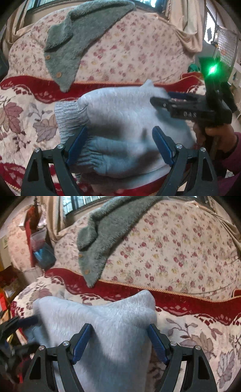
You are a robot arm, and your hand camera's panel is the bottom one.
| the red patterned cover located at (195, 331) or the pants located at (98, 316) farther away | red patterned cover |
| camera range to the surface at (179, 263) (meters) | 0.315 |
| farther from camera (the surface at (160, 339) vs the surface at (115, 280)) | surface at (115, 280) |
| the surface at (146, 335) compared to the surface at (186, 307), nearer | surface at (146, 335) |
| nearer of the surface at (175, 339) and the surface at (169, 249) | surface at (175, 339) |
